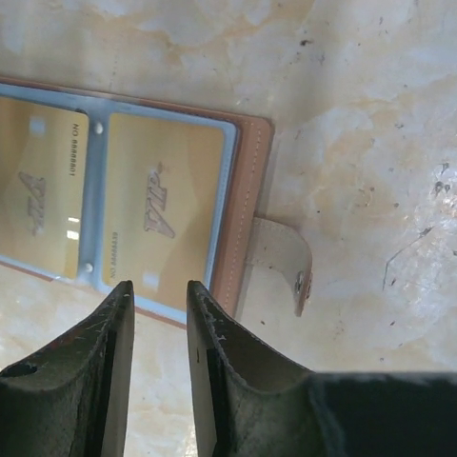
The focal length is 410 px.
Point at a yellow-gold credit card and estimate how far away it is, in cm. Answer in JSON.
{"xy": [41, 132], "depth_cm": 19.9}
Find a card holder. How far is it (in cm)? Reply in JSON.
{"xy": [116, 178], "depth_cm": 19.4}
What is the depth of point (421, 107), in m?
0.147
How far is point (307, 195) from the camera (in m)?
0.170
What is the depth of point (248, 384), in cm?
6.0
